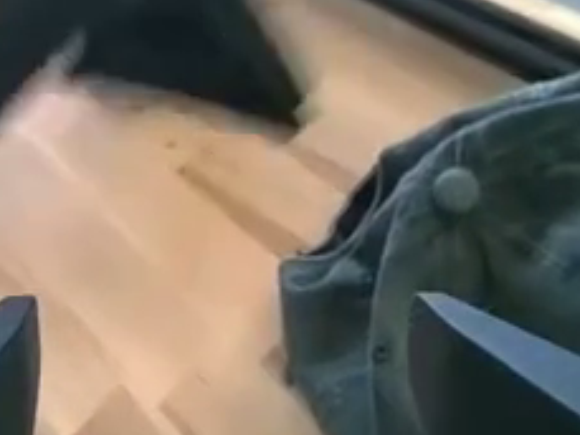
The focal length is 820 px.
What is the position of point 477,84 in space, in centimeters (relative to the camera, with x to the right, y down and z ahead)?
(8.9, -6.5, 41.5)

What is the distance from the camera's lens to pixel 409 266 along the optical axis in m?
0.304

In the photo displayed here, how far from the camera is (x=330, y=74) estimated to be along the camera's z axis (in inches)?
17.50

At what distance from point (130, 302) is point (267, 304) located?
0.073m

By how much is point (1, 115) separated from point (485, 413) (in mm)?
128

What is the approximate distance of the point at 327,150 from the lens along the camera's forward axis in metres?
0.422

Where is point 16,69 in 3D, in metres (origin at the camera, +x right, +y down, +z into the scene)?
(-0.059, -0.032, 0.169)

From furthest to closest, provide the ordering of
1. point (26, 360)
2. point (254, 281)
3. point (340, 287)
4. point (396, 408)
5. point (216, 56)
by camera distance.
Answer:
1. point (254, 281)
2. point (340, 287)
3. point (396, 408)
4. point (216, 56)
5. point (26, 360)

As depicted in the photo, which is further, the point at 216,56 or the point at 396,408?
the point at 396,408

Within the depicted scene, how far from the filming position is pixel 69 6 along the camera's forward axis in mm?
163

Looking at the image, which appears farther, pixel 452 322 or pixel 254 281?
pixel 254 281

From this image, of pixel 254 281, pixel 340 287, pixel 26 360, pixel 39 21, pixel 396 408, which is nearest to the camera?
pixel 26 360

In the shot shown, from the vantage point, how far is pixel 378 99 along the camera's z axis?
1.406 feet

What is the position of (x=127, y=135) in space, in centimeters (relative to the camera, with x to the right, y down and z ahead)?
(-9.5, -4.8, 46.4)

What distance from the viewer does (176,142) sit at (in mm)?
452

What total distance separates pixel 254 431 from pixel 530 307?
0.439 ft

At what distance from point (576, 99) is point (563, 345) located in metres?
0.086

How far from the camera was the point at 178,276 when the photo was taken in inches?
16.16

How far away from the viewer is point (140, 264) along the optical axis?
0.421 meters

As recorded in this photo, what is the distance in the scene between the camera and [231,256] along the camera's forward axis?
40.8 cm

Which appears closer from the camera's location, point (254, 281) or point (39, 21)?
point (39, 21)

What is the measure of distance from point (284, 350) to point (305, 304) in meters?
0.046

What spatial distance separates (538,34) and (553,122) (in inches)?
4.14
